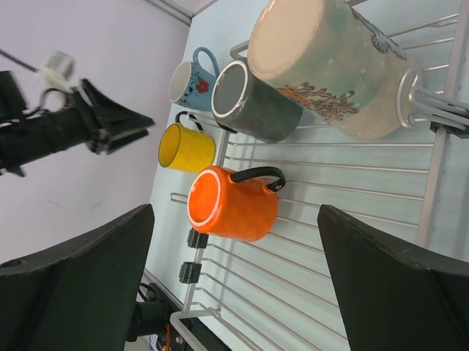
**Question:** Estimate the true distance between the dish rack at (264, 292) and the beige mug at (326, 58). (in mm) Answer in a sentence.
**Answer:** The estimated distance from the beige mug at (326, 58) to the dish rack at (264, 292) is 323 mm.

**Question:** Quick check: width of the orange mug at (233, 205), in mm? Answer in a sentence.
**Answer:** The width of the orange mug at (233, 205) is 111 mm.

**Question:** Find the distance between the orange mug at (233, 205) and the camera. (in mm) Answer in a sentence.
**Answer:** As far as I can tell, the orange mug at (233, 205) is 320 mm from the camera.

**Question:** How far from the camera would you say the beige mug at (326, 58) is, in mm? Answer in a sentence.
**Answer:** The depth of the beige mug at (326, 58) is 191 mm.

**Question:** Which is nearest the camera out of the dark grey mug at (246, 106) and the yellow mug at (186, 150)? Answer in a sentence.
**Answer:** Of the dark grey mug at (246, 106) and the yellow mug at (186, 150), nearest the camera position is the dark grey mug.

**Question:** please estimate depth for the dish rack
(in mm) Answer in a sentence.
**Answer:** The dish rack appears at a camera distance of 404 mm.

